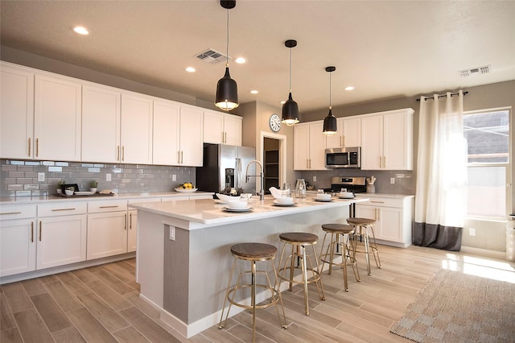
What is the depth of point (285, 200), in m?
2.678
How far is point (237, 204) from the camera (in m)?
2.174
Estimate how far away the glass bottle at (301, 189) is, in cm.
312.1
